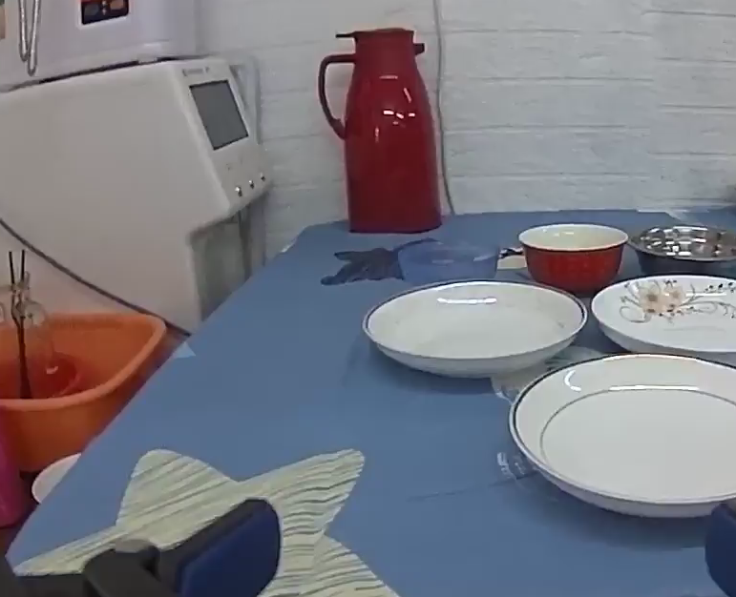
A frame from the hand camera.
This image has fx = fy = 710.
Q: What's the depth to pixel [452, 198]?
(a) 59 centimeters
(b) 32 centimeters
(c) 110 centimeters
(d) 17 centimeters
A: c
Q: Compare the depth of the white appliance at pixel [101, 180] and the flowered plate at pixel [703, 319]. Which is farther?
(a) the white appliance
(b) the flowered plate
A: a
Q: Camera distance of pixel [308, 194]?
(a) 23 centimeters
(b) 51 centimeters
(c) 113 centimeters
A: c
Q: Find the distance between the red thermos at pixel [388, 133] and the camera.
(a) 97 centimeters
(b) 706 centimeters
(c) 188 centimeters
(d) 365 centimeters
A: a
Q: Along the viewing direction, how far away is pixel [316, 575]?
(a) 59 centimeters
(b) 32 centimeters
A: b
Q: What is the distance between the camera and the blue-rimmed plate at pixel [664, 433]?
(a) 21 centimeters
(b) 39 centimeters
(c) 12 centimeters
A: b
Q: Please report the distance between the lens and the plain white plate at pixel [473, 328].
(a) 17 centimeters
(b) 31 centimeters
(c) 58 centimeters
(d) 109 centimeters
A: c
Q: Which is further into the scene, the red bowl at pixel [574, 257] or pixel [97, 133]?
(a) the red bowl at pixel [574, 257]
(b) pixel [97, 133]
A: b
